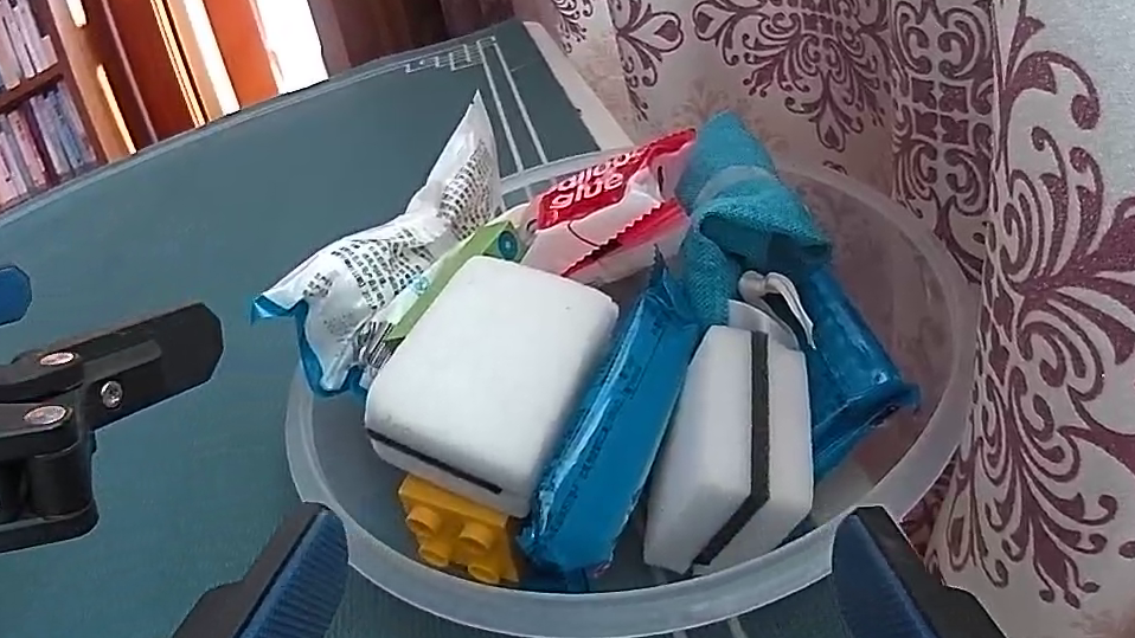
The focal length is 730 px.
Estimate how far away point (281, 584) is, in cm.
8.9
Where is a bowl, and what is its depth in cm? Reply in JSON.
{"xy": [896, 272], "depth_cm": 25.2}
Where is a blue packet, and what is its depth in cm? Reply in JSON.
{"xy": [594, 481], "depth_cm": 16.9}
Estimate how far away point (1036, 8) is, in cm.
8.7
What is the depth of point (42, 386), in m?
0.101
